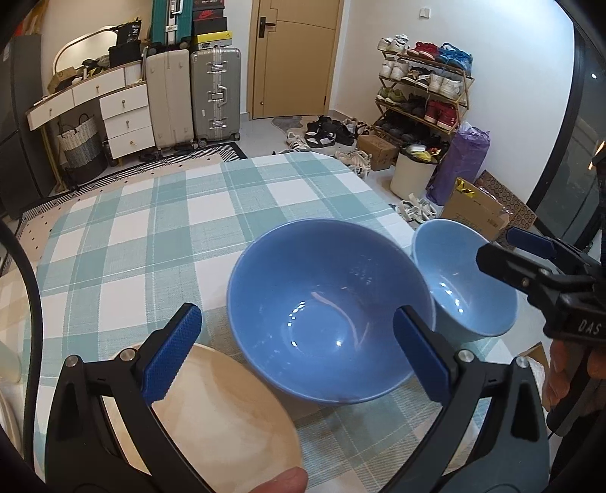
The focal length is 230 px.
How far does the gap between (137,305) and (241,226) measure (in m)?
0.214

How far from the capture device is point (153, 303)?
10.43 inches

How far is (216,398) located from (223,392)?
1.1 cm

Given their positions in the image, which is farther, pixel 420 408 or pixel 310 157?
pixel 310 157

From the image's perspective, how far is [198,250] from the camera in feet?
1.113

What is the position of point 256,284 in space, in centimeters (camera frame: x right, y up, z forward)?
(-4.2, -4.9, 23.7)

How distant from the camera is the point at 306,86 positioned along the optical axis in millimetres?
2387

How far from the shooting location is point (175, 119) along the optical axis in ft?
5.063

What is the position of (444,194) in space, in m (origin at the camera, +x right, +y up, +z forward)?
(1.139, 0.332, 1.516)

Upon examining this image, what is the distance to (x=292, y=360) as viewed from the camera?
0.222m

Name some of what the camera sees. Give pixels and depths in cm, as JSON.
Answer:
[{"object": "darker blue bowl", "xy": [325, 303], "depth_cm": 28.9}]

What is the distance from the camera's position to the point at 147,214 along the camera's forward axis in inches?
15.24

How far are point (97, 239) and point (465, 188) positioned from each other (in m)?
1.618

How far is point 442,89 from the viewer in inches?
47.48

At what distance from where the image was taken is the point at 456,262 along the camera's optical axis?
31.5cm

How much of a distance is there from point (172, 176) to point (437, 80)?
184.4cm

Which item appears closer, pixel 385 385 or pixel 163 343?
pixel 163 343

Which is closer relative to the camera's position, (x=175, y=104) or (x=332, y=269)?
(x=332, y=269)
